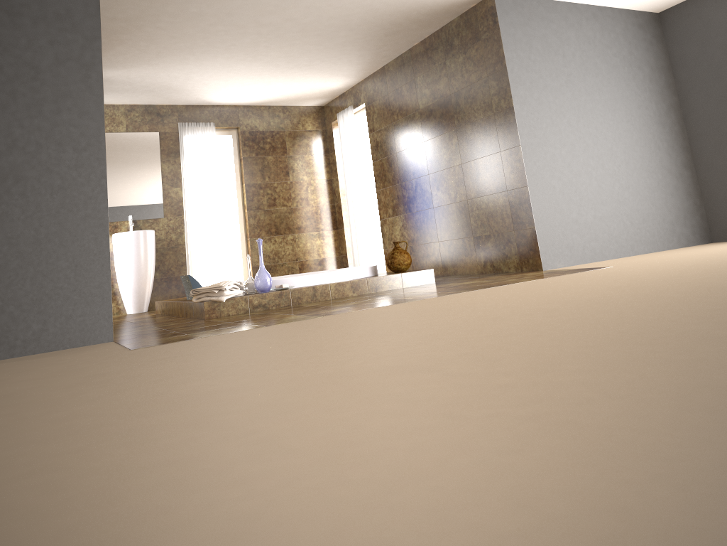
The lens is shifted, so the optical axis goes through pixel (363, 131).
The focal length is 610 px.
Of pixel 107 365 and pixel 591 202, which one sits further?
pixel 591 202

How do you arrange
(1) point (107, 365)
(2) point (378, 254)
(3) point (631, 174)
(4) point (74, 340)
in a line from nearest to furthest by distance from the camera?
(1) point (107, 365) → (4) point (74, 340) → (3) point (631, 174) → (2) point (378, 254)

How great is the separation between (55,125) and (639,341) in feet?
11.0

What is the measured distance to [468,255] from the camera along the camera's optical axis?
19.7 feet

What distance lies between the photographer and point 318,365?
1.78m

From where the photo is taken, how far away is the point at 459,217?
6101 mm

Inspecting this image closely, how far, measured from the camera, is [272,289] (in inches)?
185

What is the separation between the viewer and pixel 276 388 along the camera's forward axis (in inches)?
59.9

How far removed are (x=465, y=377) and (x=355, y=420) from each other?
0.34 m

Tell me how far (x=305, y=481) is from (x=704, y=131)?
6.53 m

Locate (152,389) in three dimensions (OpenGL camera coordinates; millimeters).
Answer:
(-600, -730, -1742)

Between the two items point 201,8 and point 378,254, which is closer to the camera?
point 201,8

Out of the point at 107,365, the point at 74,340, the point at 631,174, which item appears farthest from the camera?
the point at 631,174

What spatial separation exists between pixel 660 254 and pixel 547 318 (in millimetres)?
3675

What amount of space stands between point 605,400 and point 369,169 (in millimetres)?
7505

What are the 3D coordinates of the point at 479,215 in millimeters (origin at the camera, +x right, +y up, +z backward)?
(1103, -798, -5831)

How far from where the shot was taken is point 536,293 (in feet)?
10.4

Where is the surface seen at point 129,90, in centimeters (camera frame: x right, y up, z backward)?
(-270, 47, -709)

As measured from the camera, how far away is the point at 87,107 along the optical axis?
375 centimetres

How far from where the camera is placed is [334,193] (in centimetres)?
862

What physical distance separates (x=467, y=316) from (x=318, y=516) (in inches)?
74.9

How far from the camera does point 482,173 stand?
5.79 m

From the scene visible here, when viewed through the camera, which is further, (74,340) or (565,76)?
(565,76)
